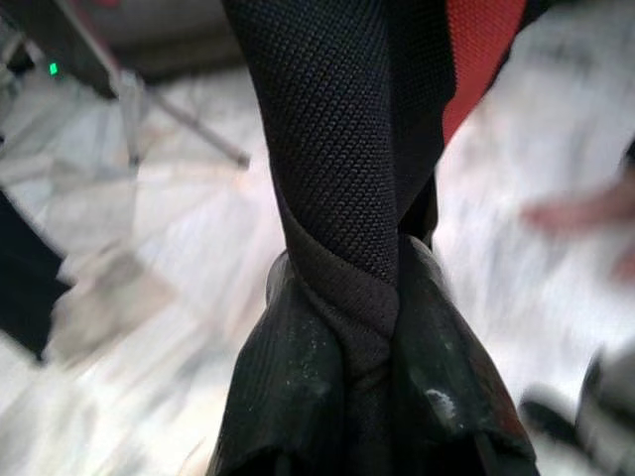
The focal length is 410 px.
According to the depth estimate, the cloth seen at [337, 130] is 0.057 m from the camera.
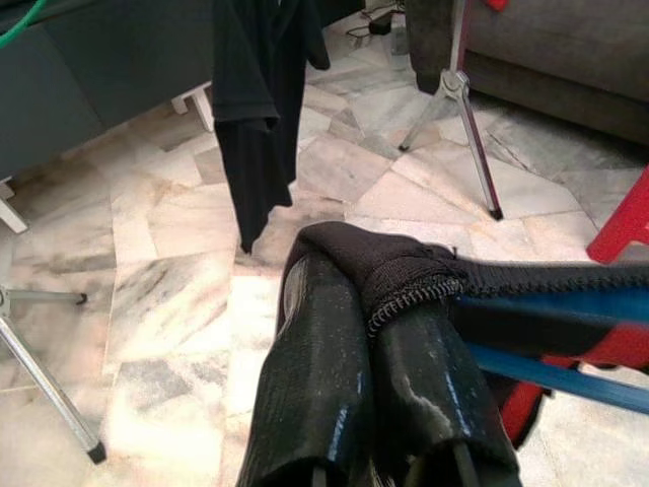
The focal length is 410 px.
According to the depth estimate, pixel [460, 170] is 1.153 m from the camera.
